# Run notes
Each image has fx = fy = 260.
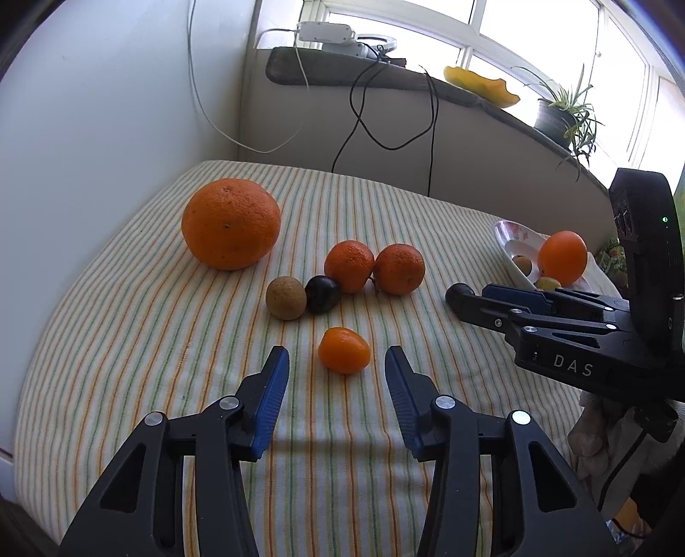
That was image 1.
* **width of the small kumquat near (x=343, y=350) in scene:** 2.8 centimeters.
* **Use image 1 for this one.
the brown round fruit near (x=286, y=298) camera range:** 14.6 centimeters.
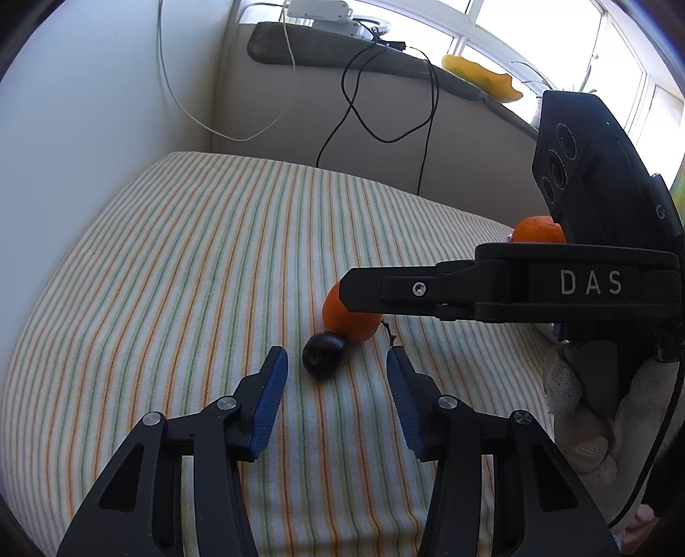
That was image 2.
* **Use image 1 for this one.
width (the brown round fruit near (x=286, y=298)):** 2.4 centimeters.
